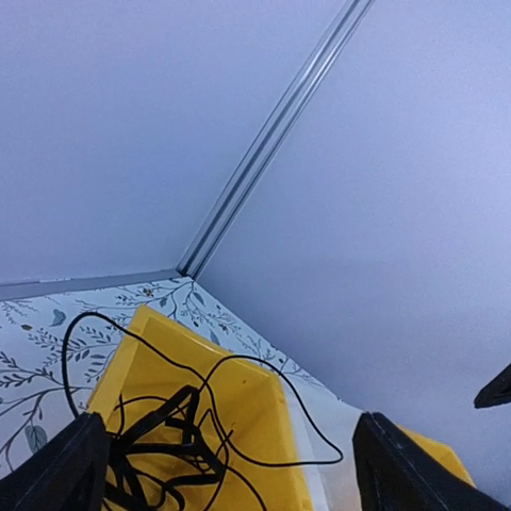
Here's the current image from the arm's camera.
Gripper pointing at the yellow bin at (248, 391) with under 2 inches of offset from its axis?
no
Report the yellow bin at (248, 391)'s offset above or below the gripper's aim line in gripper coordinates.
115 millimetres down.
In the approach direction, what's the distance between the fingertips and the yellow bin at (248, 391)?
Roughly 122 millimetres.
